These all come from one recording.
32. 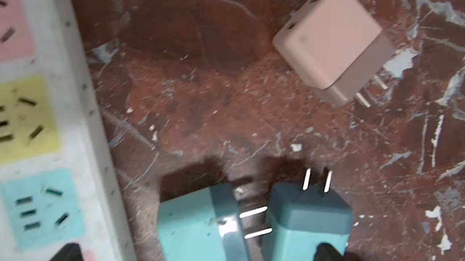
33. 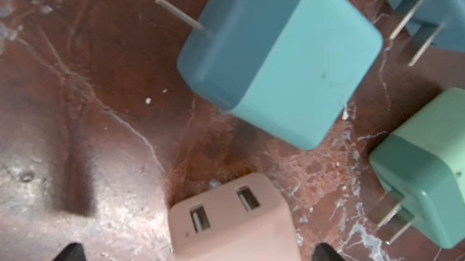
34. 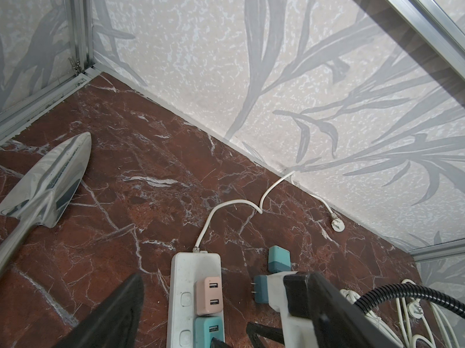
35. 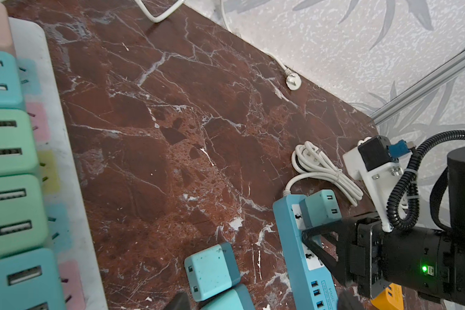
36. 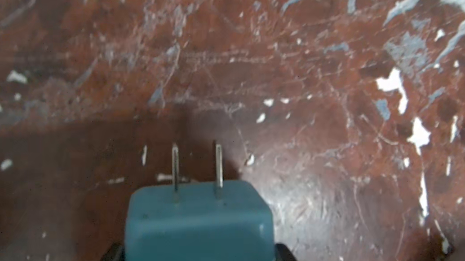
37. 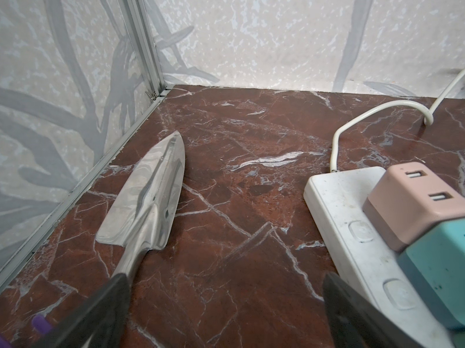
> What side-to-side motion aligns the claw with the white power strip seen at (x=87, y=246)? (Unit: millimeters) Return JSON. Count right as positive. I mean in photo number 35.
{"right_mm": -132}
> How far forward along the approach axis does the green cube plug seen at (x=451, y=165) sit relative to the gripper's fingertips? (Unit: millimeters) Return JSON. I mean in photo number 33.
{"value_mm": 21}
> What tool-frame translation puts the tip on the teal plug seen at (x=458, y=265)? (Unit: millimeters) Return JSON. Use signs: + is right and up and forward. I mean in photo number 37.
{"right_mm": 117, "up_mm": 5, "forward_mm": 6}
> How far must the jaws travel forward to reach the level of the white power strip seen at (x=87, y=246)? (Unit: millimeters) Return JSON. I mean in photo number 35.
{"value_mm": 73}
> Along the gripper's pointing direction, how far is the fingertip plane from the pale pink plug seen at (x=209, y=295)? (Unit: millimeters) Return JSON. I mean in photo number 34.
{"value_mm": 100}
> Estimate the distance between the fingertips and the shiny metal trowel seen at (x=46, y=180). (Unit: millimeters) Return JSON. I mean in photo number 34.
{"value_mm": 326}
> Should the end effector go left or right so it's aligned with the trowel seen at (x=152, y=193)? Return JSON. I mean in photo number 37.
{"value": "left"}
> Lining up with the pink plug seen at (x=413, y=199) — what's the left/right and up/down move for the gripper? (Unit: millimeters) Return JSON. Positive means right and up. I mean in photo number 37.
{"right_mm": 114, "up_mm": 21}
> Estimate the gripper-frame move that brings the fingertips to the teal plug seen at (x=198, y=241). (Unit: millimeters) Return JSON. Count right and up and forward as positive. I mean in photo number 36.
{"right_mm": 0, "up_mm": 21, "forward_mm": -10}
